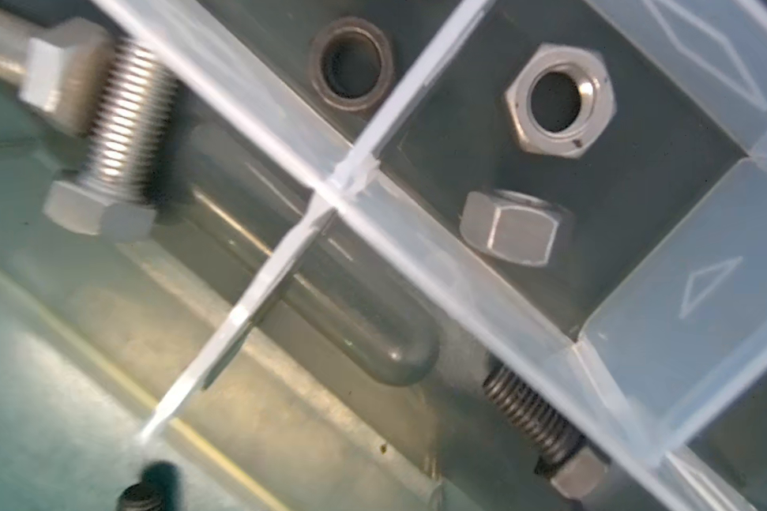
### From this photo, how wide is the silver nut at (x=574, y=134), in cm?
2.6 cm

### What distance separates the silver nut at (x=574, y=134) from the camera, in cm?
12.6 cm

